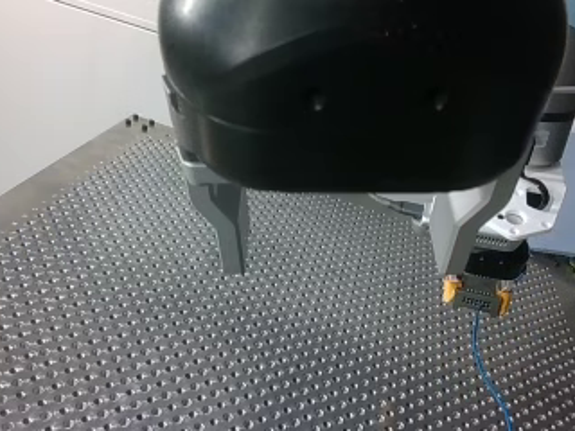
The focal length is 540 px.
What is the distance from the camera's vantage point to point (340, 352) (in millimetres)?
602

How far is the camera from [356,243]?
81.4cm

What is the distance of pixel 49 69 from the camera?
4.685 feet

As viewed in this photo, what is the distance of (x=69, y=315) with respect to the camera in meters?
0.56

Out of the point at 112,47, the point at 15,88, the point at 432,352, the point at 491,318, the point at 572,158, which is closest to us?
the point at 432,352

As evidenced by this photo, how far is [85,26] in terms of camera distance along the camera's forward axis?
1.35 meters

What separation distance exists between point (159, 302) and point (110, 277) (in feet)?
0.21

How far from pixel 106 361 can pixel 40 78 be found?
1151mm

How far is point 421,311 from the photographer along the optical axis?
2.313 feet

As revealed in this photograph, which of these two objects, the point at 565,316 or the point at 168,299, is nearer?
the point at 168,299

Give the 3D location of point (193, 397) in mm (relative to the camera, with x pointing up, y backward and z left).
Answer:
(-169, -505, 87)

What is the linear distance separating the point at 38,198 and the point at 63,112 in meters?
0.85

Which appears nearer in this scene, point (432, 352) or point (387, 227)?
point (432, 352)

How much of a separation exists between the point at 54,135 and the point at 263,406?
1250 mm

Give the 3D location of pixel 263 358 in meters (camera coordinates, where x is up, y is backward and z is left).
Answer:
(-0.150, -0.568, 0.025)

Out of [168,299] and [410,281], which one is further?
[410,281]

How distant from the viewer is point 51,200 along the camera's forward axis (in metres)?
0.72

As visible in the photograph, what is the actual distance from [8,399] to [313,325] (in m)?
0.32

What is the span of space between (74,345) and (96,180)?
317mm

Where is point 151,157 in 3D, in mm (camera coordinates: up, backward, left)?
(93, -881, 216)

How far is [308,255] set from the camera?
753 mm

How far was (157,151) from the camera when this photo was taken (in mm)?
901

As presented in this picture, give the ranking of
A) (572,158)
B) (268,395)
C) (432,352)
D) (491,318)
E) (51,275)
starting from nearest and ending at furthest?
(268,395) < (51,275) < (432,352) < (491,318) < (572,158)
